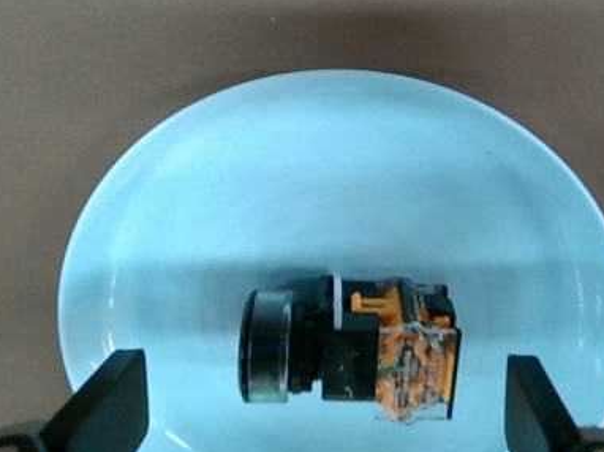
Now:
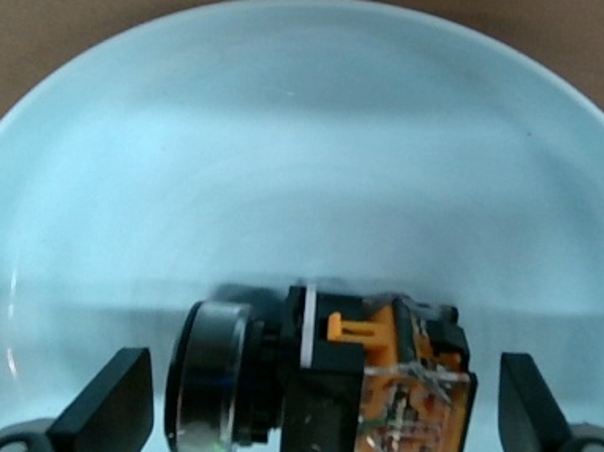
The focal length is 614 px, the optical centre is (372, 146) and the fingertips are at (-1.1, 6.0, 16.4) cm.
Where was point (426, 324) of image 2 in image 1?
[423, 298]
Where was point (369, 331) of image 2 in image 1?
[381, 304]
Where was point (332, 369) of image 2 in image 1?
[357, 330]
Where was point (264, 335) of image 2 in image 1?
[305, 312]
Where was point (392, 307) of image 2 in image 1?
[398, 287]
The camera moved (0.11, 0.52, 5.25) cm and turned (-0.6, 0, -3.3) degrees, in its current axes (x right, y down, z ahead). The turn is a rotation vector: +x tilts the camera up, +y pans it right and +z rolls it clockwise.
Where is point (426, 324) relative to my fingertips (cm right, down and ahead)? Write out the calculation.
In image 1: (423, 298)
Lens distortion: small
With the camera's turn undone = (423, 298) rotated by (0.6, 0, 3.3) degrees = (414, 294)
Parallax in y = 294 - 324 = -30 px
Pixels from centre = 294 - 146 = 148 px
Depth = (focal length * move down - pixels from centre * move ahead) / parallax = (614 * 0.52 - 148 * 5.25) / (-30) = (319.28 - 777) / (-30) = -457.72 / (-30) = 15.3 cm
Right of the camera = (x - centre x) * depth / focal length = (426 - 372) * 15.3 / 614 = 1.3 cm
Down from the camera = (y - centre y) * depth / focal length = (324 - 146) * 15.3 / 614 = 4.4 cm
From the fingertips = (right, down, depth) - fingertips = (1.3, 4.4, 15.3) - (-1.1, 6.0, 16.4) = (2.4, -1.6, -1.1) cm
Between the fingers? maybe
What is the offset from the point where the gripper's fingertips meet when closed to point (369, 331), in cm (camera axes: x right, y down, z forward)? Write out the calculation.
In image 1: (381, 304)
Lens distortion: small
With the camera's turn undone = (381, 304) rotated by (0.6, 0, 3.3) degrees = (372, 297)
Parallax in y = 297 - 331 = -34 px
Pixels from centre = 297 - 146 = 151 px
Depth = (focal length * move down - pixels from centre * move ahead) / parallax = (614 * 0.52 - 151 * 5.25) / (-34) = (319.28 - 792.75) / (-34) = -473.47 / (-34) = 13.9 cm
Right of the camera = (x - centre x) * depth / focal length = (369 - 372) * 13.9 / 614 = -0.1 cm
Down from the camera = (y - centre y) * depth / focal length = (331 - 146) * 13.9 / 614 = 4.2 cm
From the fingertips = (right, down, depth) - fingertips = (-0.1, 4.2, 13.9) - (-1.1, 6.0, 16.4) = (1.0, -1.8, -2.5) cm
Between the fingers? no
